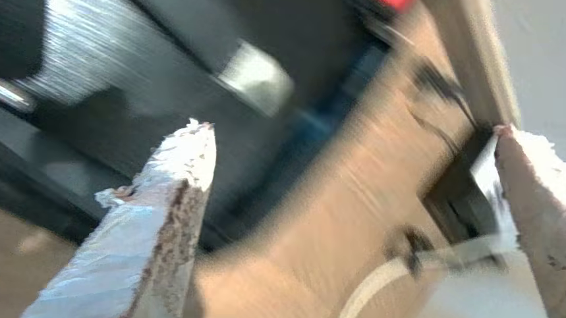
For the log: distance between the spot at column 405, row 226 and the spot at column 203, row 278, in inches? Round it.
14 in.
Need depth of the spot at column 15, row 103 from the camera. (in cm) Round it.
20 cm.
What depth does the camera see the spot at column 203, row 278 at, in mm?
487 mm.
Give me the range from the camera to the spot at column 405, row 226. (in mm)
680 mm.
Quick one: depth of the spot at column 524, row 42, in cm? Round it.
48 cm.
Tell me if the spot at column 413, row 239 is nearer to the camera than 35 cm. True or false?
False.
